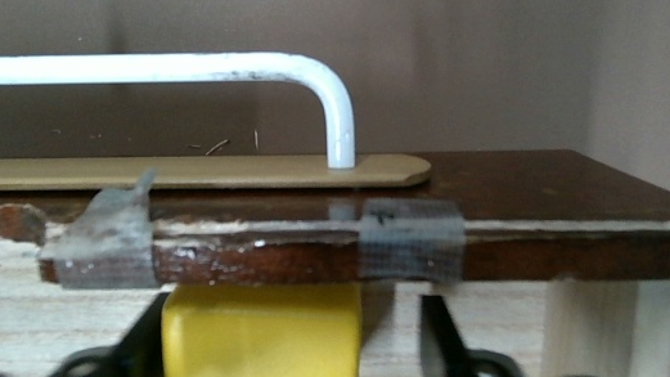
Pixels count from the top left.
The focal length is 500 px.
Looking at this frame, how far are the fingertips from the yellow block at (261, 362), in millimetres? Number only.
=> 36
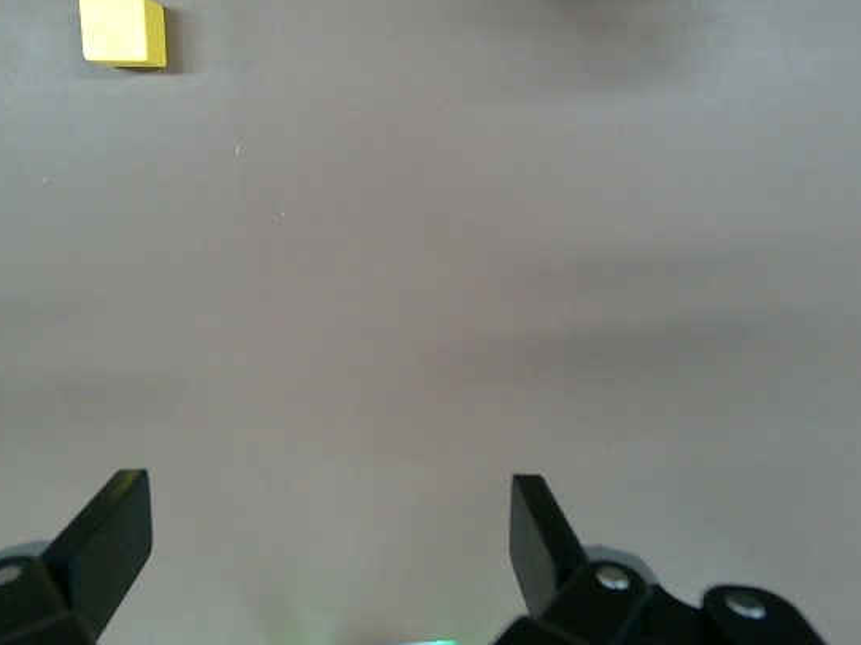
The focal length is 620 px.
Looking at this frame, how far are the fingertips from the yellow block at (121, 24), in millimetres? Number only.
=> 425
